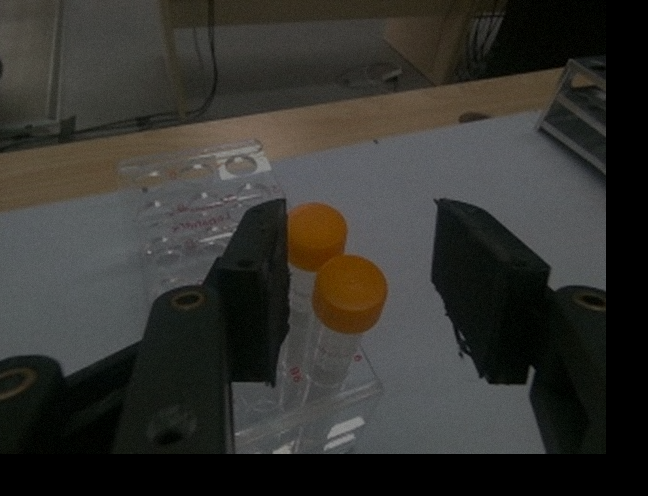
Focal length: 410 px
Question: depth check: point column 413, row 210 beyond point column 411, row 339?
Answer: yes

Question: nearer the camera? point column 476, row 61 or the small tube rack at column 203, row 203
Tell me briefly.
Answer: The small tube rack at column 203, row 203, it seems.

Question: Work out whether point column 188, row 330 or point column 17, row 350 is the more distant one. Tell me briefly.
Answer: Probably point column 17, row 350.

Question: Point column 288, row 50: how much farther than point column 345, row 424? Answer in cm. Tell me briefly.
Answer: Looks like 185.9 cm.

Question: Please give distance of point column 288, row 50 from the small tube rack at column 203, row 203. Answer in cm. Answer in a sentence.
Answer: The distance is about 201.1 cm.

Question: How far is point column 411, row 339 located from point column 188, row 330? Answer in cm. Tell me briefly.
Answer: Straight line: 19.6 cm.

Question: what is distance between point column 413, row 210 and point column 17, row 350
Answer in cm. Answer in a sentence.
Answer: My estimate is 26.4 cm.

